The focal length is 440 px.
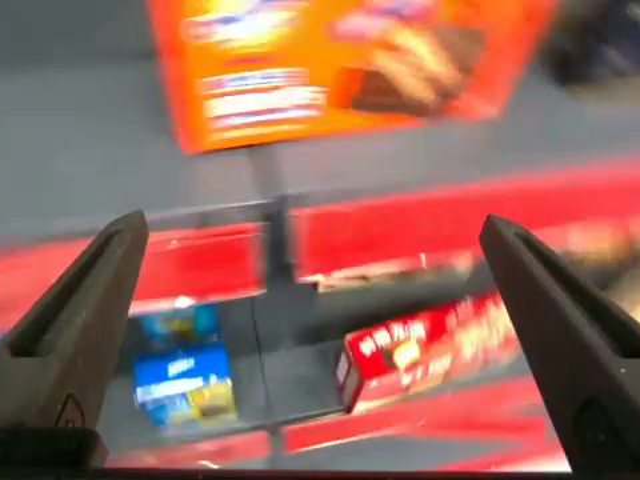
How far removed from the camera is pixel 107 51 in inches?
11.02

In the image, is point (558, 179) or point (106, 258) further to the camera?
point (558, 179)

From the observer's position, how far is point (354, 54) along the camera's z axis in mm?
208

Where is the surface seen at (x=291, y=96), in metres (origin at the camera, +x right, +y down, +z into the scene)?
(-0.015, -0.071, 0.216)

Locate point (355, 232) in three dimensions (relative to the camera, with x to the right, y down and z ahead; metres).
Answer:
(0.018, -0.004, 0.227)

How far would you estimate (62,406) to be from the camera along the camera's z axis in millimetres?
71

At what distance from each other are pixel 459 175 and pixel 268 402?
0.433 m

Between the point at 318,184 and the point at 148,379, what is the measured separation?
33.2 cm

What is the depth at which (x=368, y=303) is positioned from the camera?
0.655 metres

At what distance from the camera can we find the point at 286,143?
23.7 centimetres

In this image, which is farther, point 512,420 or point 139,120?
point 512,420

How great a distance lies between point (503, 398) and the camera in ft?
2.019

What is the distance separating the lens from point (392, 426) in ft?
1.933

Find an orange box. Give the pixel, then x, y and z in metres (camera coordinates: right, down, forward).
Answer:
(342,60), at (0.010, -0.086, 0.210)

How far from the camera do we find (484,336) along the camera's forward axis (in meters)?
0.525

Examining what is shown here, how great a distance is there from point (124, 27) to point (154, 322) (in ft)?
1.185

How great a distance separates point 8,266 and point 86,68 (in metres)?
0.147

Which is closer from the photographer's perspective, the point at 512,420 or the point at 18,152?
the point at 18,152
